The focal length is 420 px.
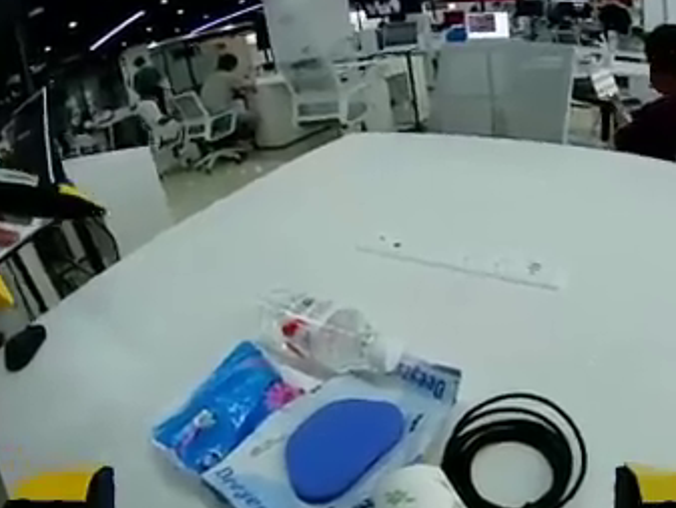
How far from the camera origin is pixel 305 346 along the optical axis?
415 mm

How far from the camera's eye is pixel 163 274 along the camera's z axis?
696mm

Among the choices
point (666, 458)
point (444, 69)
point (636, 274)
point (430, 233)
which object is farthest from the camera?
point (444, 69)

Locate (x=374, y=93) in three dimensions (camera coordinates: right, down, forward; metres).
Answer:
(0.317, -1.453, 3.652)

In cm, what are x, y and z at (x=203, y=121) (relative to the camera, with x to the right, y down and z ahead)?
(-139.4, -138.9, 413.5)

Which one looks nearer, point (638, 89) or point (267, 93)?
point (638, 89)

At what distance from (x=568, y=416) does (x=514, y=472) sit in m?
0.065

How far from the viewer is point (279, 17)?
4.670 meters

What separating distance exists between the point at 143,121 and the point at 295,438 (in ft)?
16.375

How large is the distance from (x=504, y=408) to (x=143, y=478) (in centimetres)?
33.6

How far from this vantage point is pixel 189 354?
48.8 cm

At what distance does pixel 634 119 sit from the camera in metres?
1.276

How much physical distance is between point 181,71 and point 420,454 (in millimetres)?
5716

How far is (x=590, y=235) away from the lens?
55.4cm

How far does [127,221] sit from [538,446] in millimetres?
2474

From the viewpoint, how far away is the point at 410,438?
0.322 metres

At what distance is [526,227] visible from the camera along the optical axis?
23.84 inches

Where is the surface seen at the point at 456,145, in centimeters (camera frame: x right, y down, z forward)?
(29.9, -27.9, 103.5)

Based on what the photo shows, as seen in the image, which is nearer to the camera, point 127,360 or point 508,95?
point 127,360

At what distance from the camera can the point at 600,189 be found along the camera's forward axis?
690 millimetres

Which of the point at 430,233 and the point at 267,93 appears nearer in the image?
the point at 430,233

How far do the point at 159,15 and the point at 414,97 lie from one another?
13.949 ft

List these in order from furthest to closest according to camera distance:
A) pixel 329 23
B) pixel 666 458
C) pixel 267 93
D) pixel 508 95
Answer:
pixel 329 23
pixel 267 93
pixel 508 95
pixel 666 458
